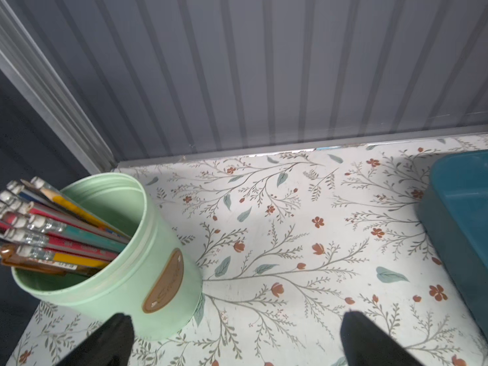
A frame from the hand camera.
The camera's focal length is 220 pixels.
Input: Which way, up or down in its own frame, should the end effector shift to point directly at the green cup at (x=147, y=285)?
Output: Move down.
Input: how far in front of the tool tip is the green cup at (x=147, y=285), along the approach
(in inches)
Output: The green cup at (x=147, y=285) is 2.7 in ahead.
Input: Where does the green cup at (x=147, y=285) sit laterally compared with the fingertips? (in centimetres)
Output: Should be 7.0 cm left.
